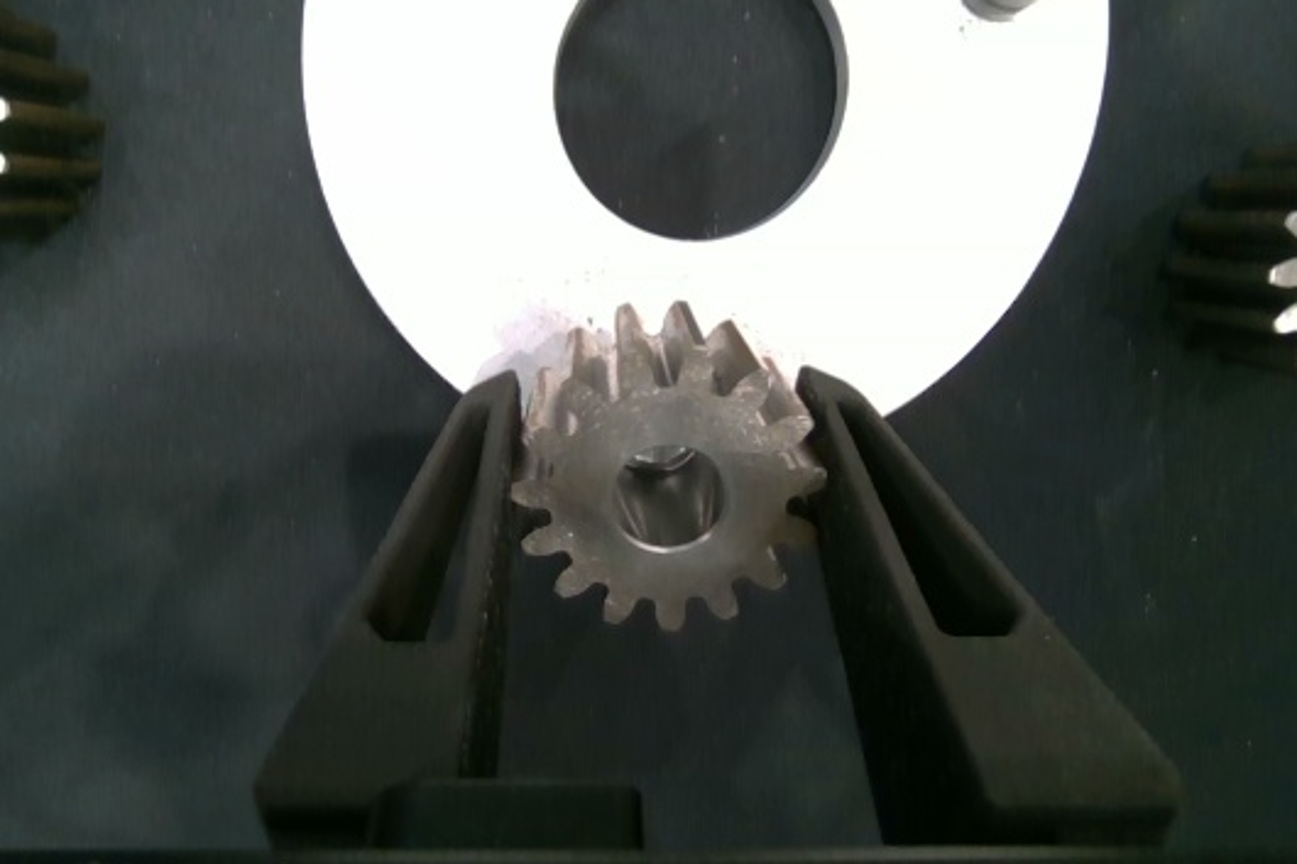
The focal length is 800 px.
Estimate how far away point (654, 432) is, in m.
0.101
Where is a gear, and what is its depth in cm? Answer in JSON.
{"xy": [671, 466], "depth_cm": 11.5}
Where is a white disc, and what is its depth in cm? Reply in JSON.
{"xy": [872, 282], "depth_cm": 14.3}
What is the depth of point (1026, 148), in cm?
13.7
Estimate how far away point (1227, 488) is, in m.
0.161
